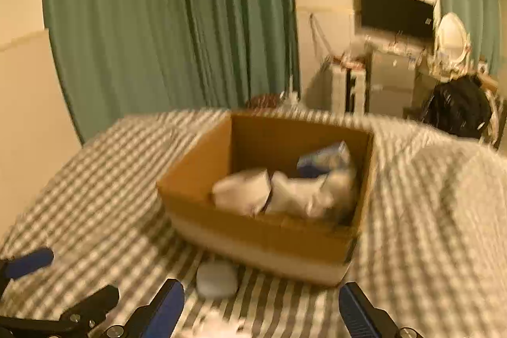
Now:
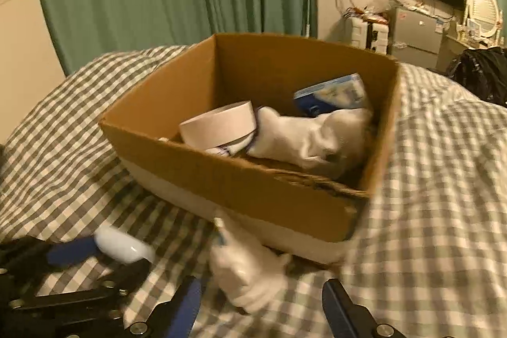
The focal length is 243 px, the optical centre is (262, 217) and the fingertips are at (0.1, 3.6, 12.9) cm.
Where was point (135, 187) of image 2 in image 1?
[176, 239]
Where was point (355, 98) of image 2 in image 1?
[343, 161]
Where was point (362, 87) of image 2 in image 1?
[348, 152]
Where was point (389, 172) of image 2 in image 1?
[372, 215]
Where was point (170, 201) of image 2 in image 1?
[214, 250]
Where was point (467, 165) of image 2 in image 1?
[431, 199]
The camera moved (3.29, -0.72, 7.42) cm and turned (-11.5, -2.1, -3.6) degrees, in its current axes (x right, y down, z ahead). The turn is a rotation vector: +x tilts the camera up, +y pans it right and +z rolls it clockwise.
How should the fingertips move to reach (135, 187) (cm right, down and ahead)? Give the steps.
In image 1: (176, 239)
Lens distortion: too large to triangulate
Estimated depth ≈ 22.7 cm
Right of the camera ≈ -13.3 cm
Down from the camera ≈ -3.1 cm
From the fingertips = (right, down, depth) - fingertips = (-13.3, -3.1, 22.7) - (0.1, 3.6, 12.9) = (-13.4, -6.7, 9.8) cm
Between the fingers? no
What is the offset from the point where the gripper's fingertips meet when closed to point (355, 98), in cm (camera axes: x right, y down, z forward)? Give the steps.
In image 1: (343, 161)
Lens distortion: too large to triangulate
Estimated depth ≈ 19.2 cm
Right of the camera ≈ 8.5 cm
Down from the camera ≈ -11.0 cm
From the fingertips = (right, down, depth) - fingertips = (8.5, -11.0, 19.2) - (0.1, 3.6, 12.9) = (8.4, -14.6, 6.3) cm
Between the fingers? no
